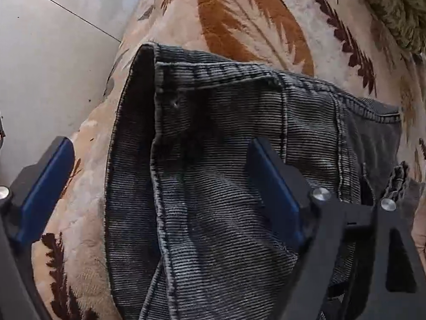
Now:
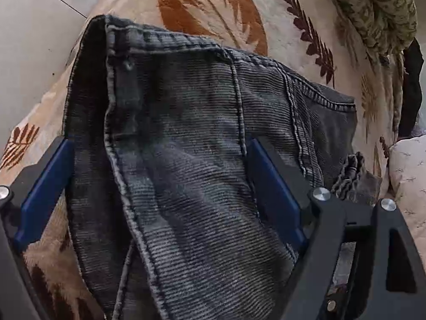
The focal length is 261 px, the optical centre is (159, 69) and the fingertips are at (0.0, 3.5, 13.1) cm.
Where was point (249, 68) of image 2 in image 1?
[300, 94]
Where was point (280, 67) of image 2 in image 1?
[331, 89]
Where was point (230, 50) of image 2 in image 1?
[281, 75]
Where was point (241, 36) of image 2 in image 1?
[288, 58]
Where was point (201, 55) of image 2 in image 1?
[251, 85]
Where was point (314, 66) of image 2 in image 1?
[356, 77]
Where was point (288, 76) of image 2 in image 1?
[339, 96]
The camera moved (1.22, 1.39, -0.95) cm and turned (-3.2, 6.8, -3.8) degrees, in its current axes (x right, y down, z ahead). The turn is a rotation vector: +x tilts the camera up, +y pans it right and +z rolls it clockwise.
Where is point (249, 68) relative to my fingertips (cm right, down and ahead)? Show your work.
Same point in image 1: (300, 94)
Lens distortion: too large to triangulate
Estimated depth ≈ 13.3 cm
Right of the camera ≈ 4.8 cm
Down from the camera ≈ 0.0 cm
Offset = (right, down, depth) - fingertips = (4.8, 0.0, 13.3) - (0.0, 3.5, 13.1) = (4.8, -3.5, 0.2) cm
Is that point where the fingertips would close? no
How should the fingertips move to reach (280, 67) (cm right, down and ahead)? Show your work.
Same point in image 1: (331, 89)
Lens distortion: too large to triangulate
Estimated depth ≈ 15.2 cm
Right of the camera ≈ 7.6 cm
Down from the camera ≈ -0.1 cm
Offset = (right, down, depth) - fingertips = (7.6, -0.1, 15.2) - (0.0, 3.5, 13.1) = (7.6, -3.6, 2.1) cm
Is that point where the fingertips would close? no
